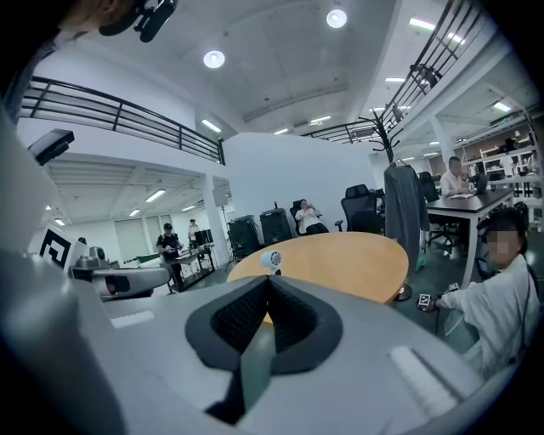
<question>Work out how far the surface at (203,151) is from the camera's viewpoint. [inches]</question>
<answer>108.4in</answer>
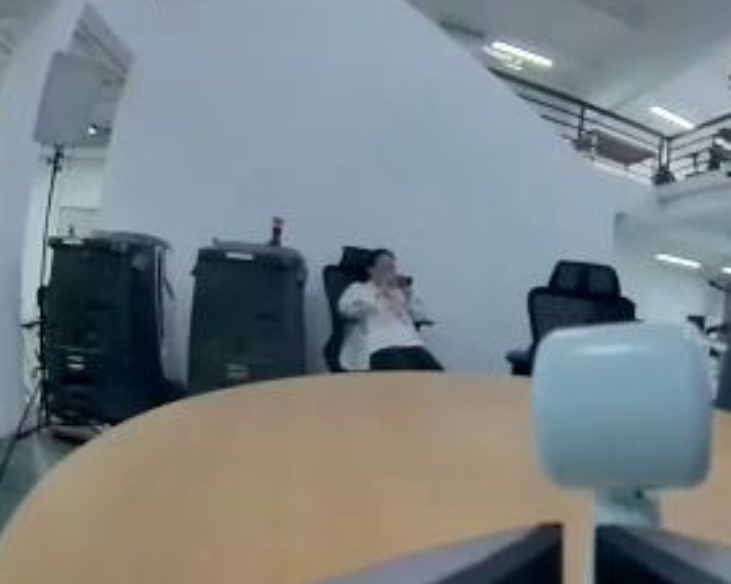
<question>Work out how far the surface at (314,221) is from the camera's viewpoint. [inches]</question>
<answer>93.9in</answer>
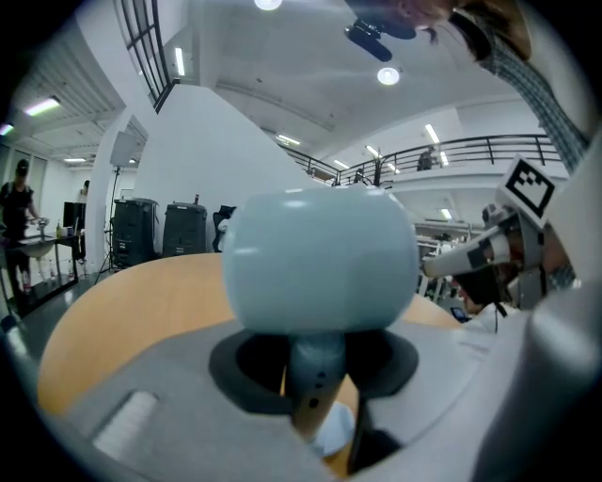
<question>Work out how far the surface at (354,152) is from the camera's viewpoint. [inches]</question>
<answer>179.3in</answer>
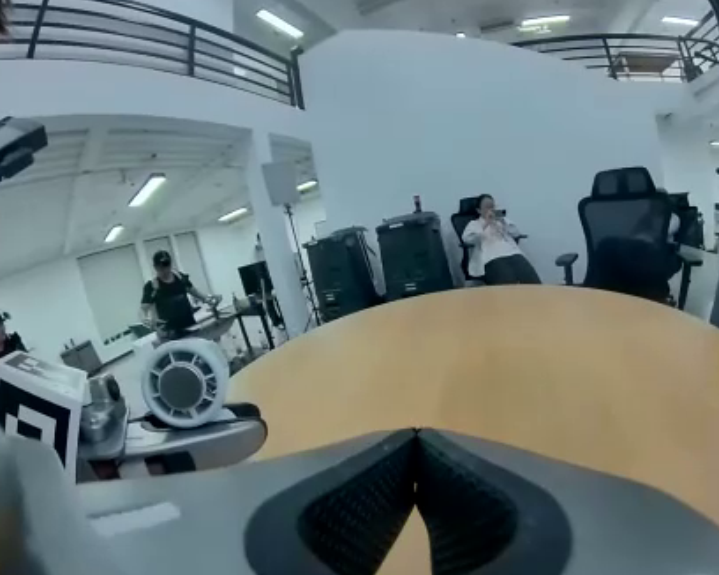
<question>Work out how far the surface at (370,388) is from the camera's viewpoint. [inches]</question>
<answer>14.2in</answer>
